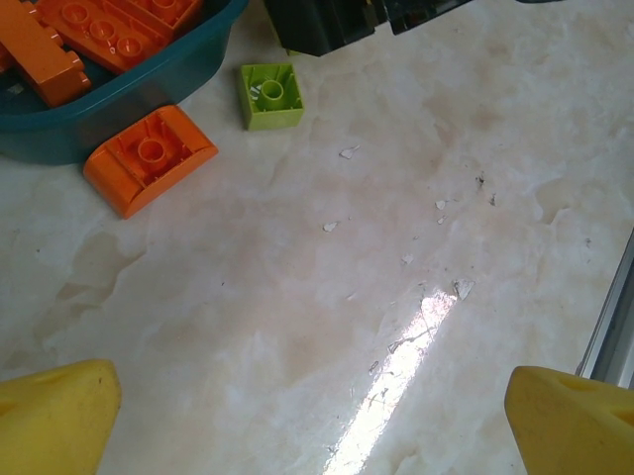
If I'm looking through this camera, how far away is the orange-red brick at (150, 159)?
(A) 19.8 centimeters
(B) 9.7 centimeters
(A) 19.8 centimeters

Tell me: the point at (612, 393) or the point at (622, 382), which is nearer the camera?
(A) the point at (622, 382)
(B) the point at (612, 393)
(B) the point at (612, 393)

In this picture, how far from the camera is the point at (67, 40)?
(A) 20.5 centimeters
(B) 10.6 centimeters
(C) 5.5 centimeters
(A) 20.5 centimeters

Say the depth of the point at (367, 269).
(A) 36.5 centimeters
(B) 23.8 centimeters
(B) 23.8 centimeters

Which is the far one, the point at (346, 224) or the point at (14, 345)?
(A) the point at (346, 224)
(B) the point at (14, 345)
(A) the point at (346, 224)

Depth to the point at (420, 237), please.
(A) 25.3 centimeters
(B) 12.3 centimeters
(A) 25.3 centimeters

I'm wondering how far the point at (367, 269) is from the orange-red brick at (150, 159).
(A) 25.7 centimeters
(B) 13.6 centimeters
(B) 13.6 centimeters

